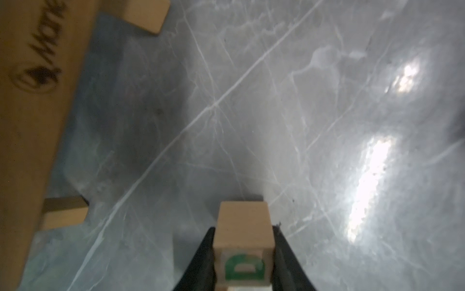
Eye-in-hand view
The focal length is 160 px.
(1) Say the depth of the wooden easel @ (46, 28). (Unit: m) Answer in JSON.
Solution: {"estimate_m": 0.050}
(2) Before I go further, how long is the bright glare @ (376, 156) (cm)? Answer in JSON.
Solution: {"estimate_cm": 6.3}
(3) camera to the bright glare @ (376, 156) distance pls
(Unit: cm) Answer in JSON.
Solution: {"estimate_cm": 9.0}
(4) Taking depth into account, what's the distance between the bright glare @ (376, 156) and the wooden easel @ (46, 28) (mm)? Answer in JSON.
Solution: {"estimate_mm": 147}
